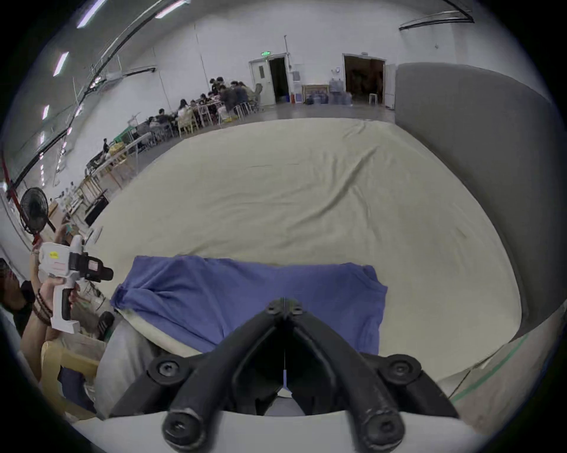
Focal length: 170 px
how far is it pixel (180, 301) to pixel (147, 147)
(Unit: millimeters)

7733 millimeters

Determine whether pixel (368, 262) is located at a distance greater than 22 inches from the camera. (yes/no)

no

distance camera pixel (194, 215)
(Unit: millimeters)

458 millimeters

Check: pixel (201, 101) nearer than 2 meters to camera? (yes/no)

no

